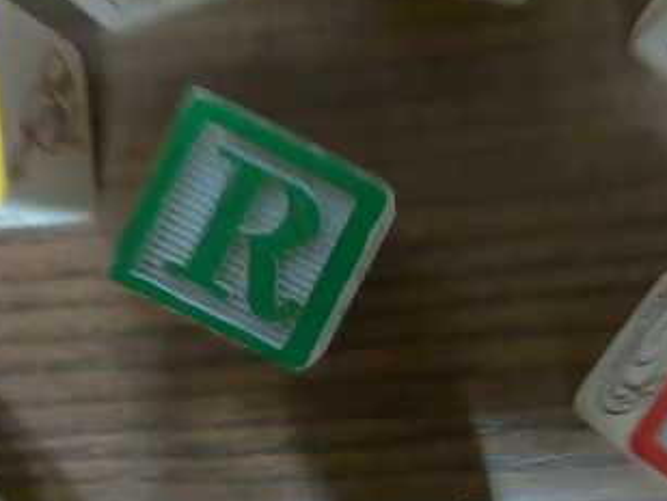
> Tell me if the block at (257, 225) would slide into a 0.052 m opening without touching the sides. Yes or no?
Yes.
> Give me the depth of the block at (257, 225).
9.3 cm.
